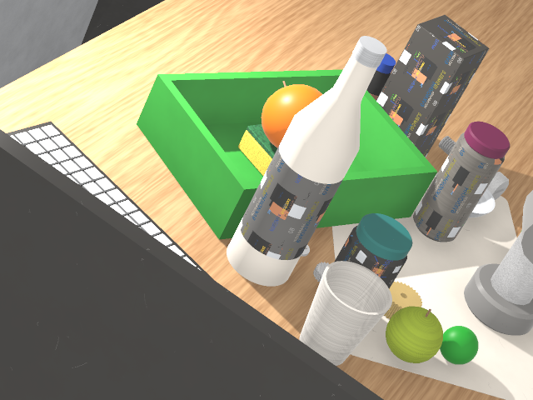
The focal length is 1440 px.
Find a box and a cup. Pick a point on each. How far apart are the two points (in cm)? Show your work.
Box: pixel (430, 79), depth ≈ 176.9 cm
Cup: pixel (339, 320), depth ≈ 145.6 cm
Offset in the image plane ≈ 29.9 cm
Depth offset = 176.9 - 145.6 = 31.3 cm
Distance = √(offset in the image plane² + depth offset²) = √(29.9² + 31.3²) = 43.3 cm
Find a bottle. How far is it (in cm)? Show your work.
Pixel: (304, 175)
Opposite edges: (281, 143), (344, 176)
Size in pixels = √((344 - 281)² + (176 - 143)²) = 71 px
Actual size ≈ 7.3 cm
Depth = focal length · actual size / size in pixels = 1440 · 7.3 / 71 = 148.1 cm
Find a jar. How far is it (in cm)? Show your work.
Pixel: (461, 182)
Opposite edges: (428, 237), (494, 127)
Size in pixels = √((494 - 428)² + (237 - 127)²) = 128 px
Actual size ≈ 15.8 cm
Depth = focal length · actual size / size in pixels = 1440 · 15.8 / 128 = 177.8 cm
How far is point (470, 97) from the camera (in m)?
2.09
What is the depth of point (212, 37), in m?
1.93
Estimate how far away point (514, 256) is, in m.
1.64
